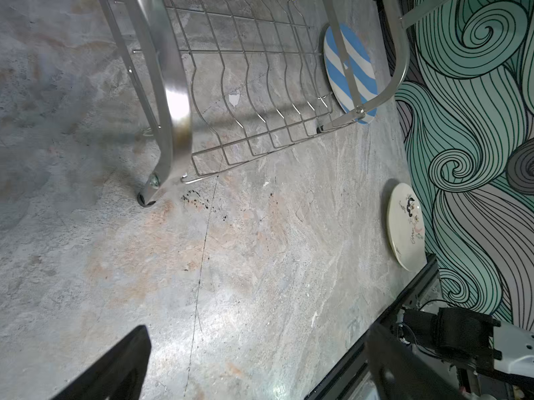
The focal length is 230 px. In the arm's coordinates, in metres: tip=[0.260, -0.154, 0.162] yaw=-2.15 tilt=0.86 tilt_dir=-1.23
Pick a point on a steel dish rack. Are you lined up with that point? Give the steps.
Steel dish rack: pixel (178, 104)
Going straight down, the gripper lands at: (164, 286)
Offset right in the picture ≈ -0.035 m, after correcting for the viewing angle (in raw pixels, the point is right of the landing spot)
Offset up in the picture ≈ 0.093 m
Picture right, in the arm's axes = (cos(yaw), sin(yaw)) = (cos(-2.15), sin(-2.15)) = (-0.547, -0.837)
Picture up, in the arm's axes = (-sin(yaw), cos(yaw)) = (0.837, -0.547)
Move = offset right × picture right + offset up × picture up = -0.035 × (-0.547, -0.837) + 0.093 × (0.837, -0.547) = (0.097, -0.022) m
New position = tip + move = (0.260, -0.154) + (0.097, -0.022) = (0.357, -0.176) m
Distance to move = √(0.097² + (-0.022)²) = 0.099 m
Lined up (within 0.02 m)? 0.099 ≥ 0.02, so no
